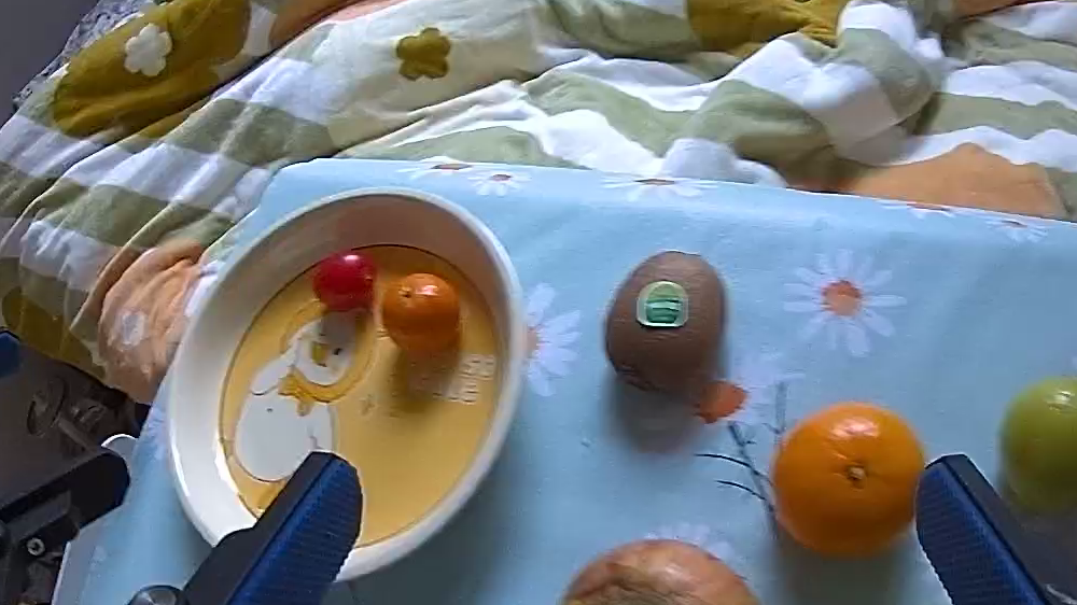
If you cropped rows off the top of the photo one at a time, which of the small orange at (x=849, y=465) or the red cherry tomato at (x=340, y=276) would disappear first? The red cherry tomato
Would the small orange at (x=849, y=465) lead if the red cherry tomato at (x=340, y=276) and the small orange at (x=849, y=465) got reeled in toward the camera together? Yes
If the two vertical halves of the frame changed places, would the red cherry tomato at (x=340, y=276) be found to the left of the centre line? No
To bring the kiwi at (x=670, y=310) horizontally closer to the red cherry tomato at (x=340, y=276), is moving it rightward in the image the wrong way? Yes
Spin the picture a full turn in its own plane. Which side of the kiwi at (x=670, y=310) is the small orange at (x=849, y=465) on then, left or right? Right
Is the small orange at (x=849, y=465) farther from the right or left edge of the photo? Left
